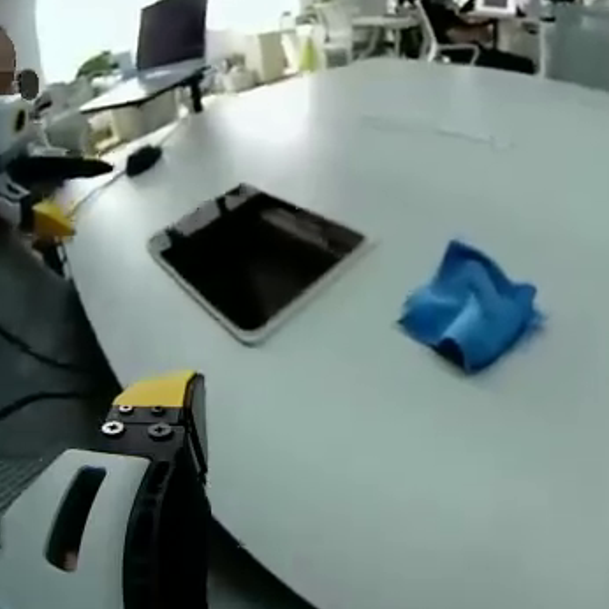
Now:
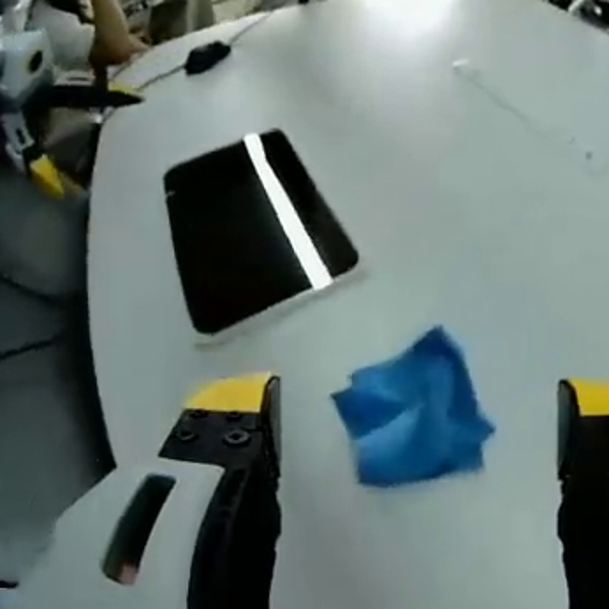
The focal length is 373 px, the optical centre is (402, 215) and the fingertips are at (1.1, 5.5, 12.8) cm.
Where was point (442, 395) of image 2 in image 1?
[486, 285]
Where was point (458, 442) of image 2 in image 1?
[518, 306]
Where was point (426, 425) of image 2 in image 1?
[487, 305]
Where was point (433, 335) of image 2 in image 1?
[454, 246]
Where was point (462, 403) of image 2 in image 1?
[503, 281]
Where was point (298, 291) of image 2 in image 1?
[322, 273]
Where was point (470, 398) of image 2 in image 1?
[507, 276]
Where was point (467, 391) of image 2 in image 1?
[502, 277]
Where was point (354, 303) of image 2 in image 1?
[378, 263]
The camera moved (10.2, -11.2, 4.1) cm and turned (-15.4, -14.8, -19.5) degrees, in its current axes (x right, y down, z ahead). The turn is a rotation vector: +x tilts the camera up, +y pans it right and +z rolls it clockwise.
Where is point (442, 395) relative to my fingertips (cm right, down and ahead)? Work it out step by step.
In image 1: (486, 285)
Lens distortion: too large to triangulate
Depth by eye ≈ 22.9 cm
Right of the camera ≈ 2.7 cm
Down from the camera ≈ 12.1 cm
Offset = (right, down, depth) − fingertips = (2.7, 12.1, 22.9) − (1.1, 5.5, 12.8) = (1.6, 6.6, 10.1) cm
Would closing now pinch that exact spot? no
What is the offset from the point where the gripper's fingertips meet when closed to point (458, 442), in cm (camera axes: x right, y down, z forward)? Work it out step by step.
In image 1: (518, 306)
Lens distortion: too large to triangulate
Depth by eye ≈ 21.0 cm
Right of the camera ≈ 3.7 cm
Down from the camera ≈ 14.9 cm
Offset = (right, down, depth) − fingertips = (3.7, 14.9, 21.0) − (1.1, 5.5, 12.8) = (2.6, 9.4, 8.2) cm
Would closing now pinch that exact spot? no
